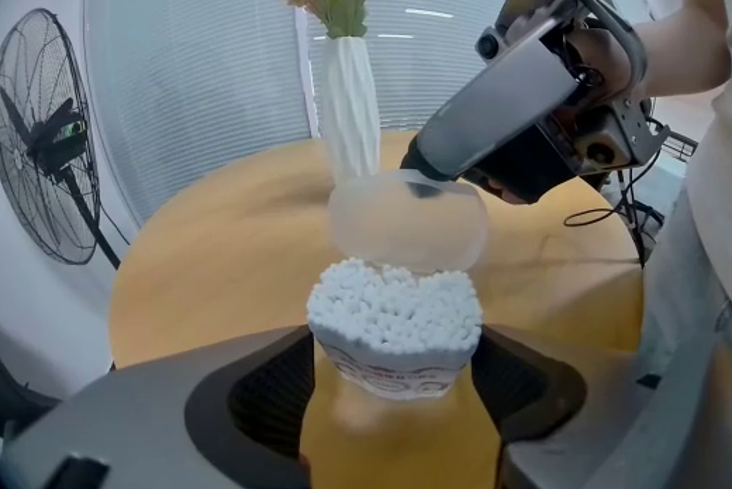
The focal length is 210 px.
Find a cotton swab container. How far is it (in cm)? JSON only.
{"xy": [397, 333], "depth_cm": 6.3}
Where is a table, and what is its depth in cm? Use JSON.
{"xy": [202, 268], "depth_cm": 18.8}
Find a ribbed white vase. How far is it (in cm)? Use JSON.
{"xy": [348, 116], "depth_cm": 21.9}
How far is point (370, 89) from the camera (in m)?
0.220
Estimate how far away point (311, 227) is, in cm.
25.3
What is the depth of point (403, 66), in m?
0.799
